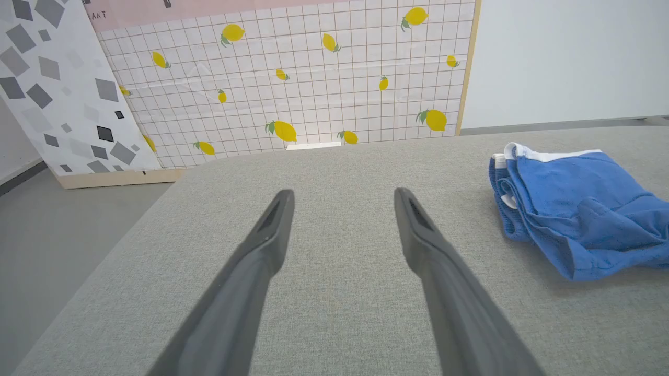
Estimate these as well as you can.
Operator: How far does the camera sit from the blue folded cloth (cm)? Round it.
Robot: 21 centimeters
